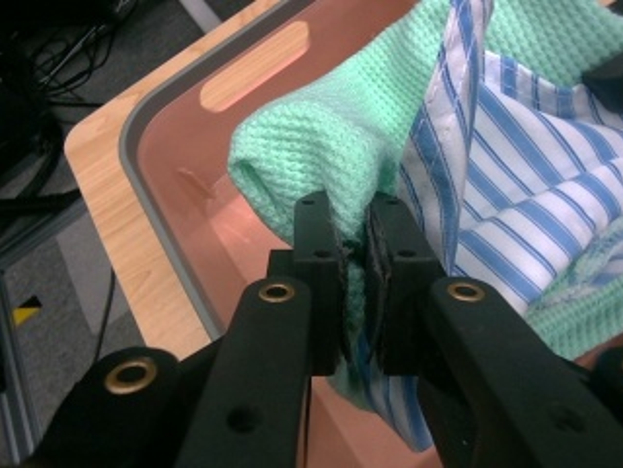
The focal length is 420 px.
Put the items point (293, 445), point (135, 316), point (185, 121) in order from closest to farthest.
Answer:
point (293, 445) < point (185, 121) < point (135, 316)

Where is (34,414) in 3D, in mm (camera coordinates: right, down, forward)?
(-628, 408, 957)

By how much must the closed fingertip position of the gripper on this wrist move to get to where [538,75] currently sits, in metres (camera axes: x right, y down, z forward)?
(0.057, -0.050, 0.014)

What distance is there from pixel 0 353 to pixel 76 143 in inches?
35.76

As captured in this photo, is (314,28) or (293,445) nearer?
(293,445)

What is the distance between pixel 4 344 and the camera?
102.6cm

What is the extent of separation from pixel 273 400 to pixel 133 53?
67.27 inches

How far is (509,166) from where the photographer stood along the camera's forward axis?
0.111m

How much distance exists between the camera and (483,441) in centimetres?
5.5

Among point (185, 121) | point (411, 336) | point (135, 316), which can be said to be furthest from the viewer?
point (135, 316)

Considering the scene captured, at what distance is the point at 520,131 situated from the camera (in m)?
0.115

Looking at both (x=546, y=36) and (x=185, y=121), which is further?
(x=185, y=121)

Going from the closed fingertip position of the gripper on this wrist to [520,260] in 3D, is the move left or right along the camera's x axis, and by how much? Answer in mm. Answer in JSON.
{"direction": "right", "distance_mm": 36}

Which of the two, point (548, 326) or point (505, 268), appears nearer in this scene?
point (505, 268)

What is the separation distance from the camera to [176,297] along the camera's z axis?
28.9 centimetres

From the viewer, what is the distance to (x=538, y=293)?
0.309 ft

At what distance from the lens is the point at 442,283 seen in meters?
0.076

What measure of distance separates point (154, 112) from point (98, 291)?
93.2 cm

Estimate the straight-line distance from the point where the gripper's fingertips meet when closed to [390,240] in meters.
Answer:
0.025

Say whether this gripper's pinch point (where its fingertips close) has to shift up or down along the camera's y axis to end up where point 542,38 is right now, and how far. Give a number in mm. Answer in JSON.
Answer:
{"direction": "up", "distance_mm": 56}

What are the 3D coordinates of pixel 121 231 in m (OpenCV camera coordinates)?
(-0.145, -0.002, 0.324)

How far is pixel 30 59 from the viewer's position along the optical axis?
160.6 cm

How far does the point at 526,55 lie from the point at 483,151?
38 millimetres

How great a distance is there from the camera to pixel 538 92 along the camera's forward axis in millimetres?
124

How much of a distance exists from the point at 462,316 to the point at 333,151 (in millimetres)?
56

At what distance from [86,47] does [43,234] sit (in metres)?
0.812

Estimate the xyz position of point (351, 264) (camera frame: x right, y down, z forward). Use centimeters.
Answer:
(1.0, 0.8, 10.5)
